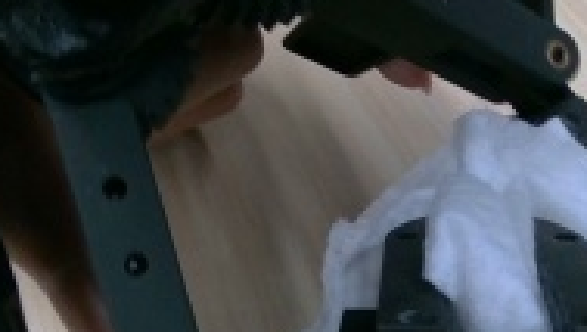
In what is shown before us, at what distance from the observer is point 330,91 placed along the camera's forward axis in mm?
201

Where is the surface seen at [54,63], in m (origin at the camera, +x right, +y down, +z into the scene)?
(-0.028, -0.012, 0.090)

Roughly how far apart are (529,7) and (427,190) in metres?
0.052

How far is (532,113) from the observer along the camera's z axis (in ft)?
0.388

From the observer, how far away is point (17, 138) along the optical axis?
10.5 centimetres

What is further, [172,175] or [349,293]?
[172,175]

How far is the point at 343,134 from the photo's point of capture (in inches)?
7.47

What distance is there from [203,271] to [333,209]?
35 millimetres

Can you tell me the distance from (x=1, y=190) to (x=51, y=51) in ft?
0.087

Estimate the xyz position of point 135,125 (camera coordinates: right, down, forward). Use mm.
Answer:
(-20, -5, 94)

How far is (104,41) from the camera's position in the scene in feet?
0.296

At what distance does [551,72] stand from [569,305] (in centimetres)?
5.5

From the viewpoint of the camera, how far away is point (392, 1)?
103 millimetres

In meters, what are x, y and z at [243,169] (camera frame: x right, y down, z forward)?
(-0.012, 0.001, 0.184)

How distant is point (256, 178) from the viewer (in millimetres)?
182

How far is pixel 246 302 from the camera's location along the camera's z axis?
0.517 ft

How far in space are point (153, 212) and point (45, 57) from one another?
23 mm

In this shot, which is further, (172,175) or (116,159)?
(172,175)

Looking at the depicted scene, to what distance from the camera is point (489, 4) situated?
0.107m

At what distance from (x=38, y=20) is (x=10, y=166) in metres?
0.026
